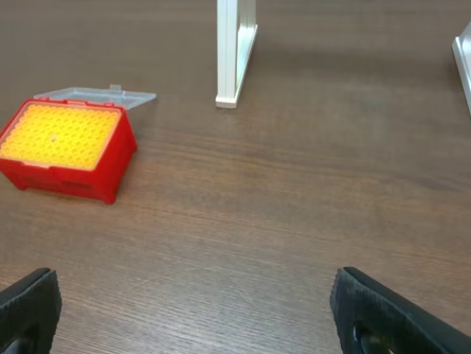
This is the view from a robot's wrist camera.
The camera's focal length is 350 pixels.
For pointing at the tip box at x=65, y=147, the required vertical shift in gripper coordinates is down.
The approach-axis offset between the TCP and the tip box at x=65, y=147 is 23 centimeters.
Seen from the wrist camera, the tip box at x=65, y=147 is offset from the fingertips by 13 centimeters left.
